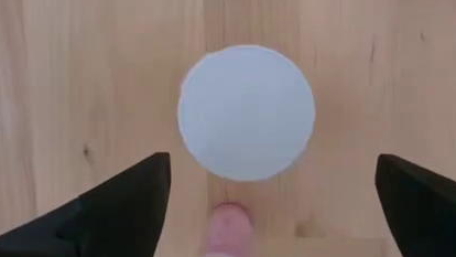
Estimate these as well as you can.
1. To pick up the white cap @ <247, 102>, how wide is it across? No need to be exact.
44 mm
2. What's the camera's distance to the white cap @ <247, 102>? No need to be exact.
114 mm
